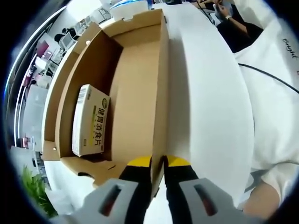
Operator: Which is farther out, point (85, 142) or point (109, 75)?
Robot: Point (109, 75).
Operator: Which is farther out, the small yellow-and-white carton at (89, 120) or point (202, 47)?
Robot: Point (202, 47).
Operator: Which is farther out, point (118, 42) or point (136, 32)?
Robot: Point (118, 42).
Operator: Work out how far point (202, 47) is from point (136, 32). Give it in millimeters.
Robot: 160 millimeters.
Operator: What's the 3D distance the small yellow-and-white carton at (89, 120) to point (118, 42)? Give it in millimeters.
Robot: 213 millimeters.
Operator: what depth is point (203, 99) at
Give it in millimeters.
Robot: 150 millimeters.
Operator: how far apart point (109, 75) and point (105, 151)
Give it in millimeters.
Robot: 171 millimeters.
